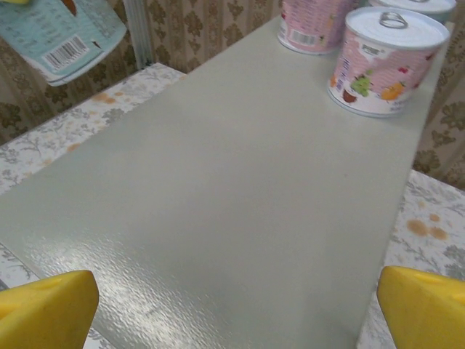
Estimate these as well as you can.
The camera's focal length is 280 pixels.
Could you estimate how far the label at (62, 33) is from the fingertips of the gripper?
0.190 metres
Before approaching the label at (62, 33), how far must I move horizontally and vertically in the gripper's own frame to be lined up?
left by 0.111 metres, up by 0.078 metres
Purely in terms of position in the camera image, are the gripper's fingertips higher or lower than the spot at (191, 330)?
higher
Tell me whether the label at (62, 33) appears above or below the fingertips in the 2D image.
above
